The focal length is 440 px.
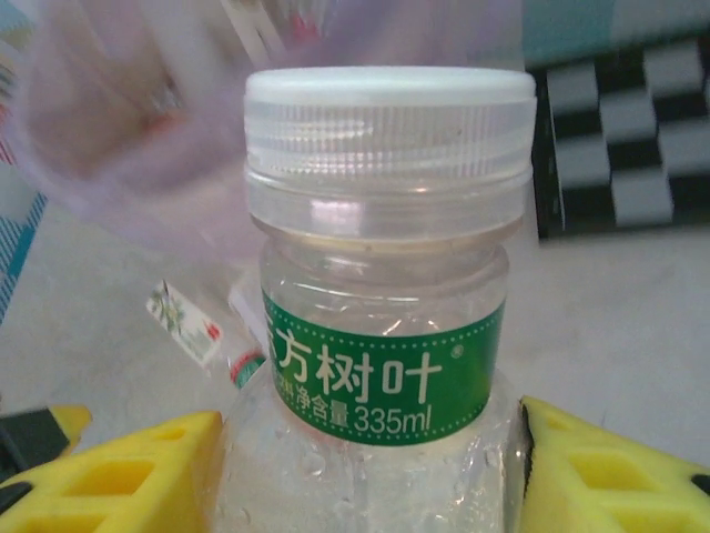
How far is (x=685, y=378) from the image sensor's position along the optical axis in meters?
0.344

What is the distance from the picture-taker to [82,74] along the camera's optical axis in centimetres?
28.0

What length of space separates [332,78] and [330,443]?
6.1cm

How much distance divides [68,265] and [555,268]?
0.663 metres

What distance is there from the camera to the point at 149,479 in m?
0.064

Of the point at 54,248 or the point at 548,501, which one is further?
the point at 54,248

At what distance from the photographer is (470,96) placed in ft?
0.202

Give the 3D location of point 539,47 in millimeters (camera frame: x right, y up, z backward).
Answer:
(217, 252, -494)

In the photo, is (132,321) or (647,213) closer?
(647,213)

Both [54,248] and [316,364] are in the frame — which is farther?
[54,248]

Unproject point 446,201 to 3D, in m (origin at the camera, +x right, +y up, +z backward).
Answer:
(0.014, 0.010, -0.065)

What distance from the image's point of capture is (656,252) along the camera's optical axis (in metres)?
0.379

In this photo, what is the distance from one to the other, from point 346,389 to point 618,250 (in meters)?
0.401

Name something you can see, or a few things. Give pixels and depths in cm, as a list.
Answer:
- green-labelled bottle [383,279]: 6.9 cm

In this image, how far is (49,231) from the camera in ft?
2.278

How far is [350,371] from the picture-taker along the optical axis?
71 millimetres

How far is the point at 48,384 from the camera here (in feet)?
1.935
